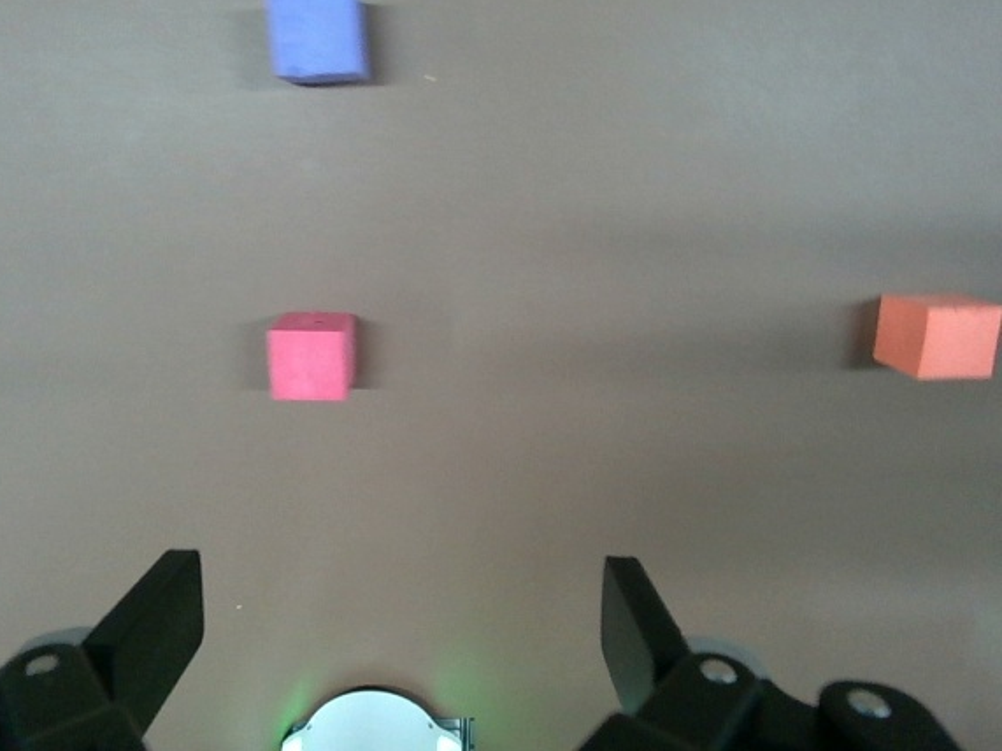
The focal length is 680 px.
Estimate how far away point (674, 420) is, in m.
0.63
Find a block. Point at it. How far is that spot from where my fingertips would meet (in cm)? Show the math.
Where the fingertips would meet: at (403, 594), depth ≈ 16.4 cm
Block: at (318, 21), depth ≈ 48.0 cm
Forward = object depth - fingertip depth = 48.0 - 16.4 = 31.6 cm
Right of the fingertips ≈ -8.0 cm
Down from the fingertips ≈ -28.6 cm
Straight-line distance = sqrt(forward^2 + right^2 + down^2) = sqrt(31.6^2 + (-8.0)^2 + (-28.6)^2) = 43.4 cm
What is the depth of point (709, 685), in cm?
10.2
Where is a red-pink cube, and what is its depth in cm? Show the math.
Pixel: (309, 343)
Opposite edges: (311, 313), (311, 399)
Size in the image = 399 - 313 = 86 px
Actual size ≈ 7.3 cm
Depth = focal length * actual size / size in the image = 680 * 7.3 / 86 = 57.7 cm
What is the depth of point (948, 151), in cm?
56.7
